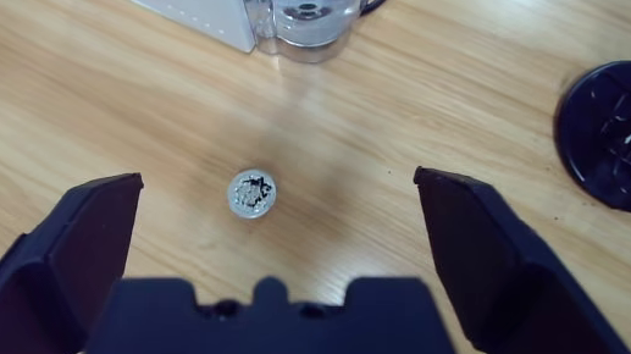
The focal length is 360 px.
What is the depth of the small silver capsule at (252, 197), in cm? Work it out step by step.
Actual size ~ 3.5 cm
Edges: (252, 169), (252, 219)
Size in the image = 219 - 169 = 50 px
Depth = focal length * actual size / size in the image = 360 * 3.5 / 50 = 25.2 cm
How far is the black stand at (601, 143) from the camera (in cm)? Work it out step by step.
Actual size ~ 9.7 cm
Edges: (601, 66), (601, 202)
Size in the image = 202 - 66 = 136 px
Depth = focal length * actual size / size in the image = 360 * 9.7 / 136 = 25.7 cm
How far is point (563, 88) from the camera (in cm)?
26.5
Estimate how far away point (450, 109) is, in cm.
27.2
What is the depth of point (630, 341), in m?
0.238
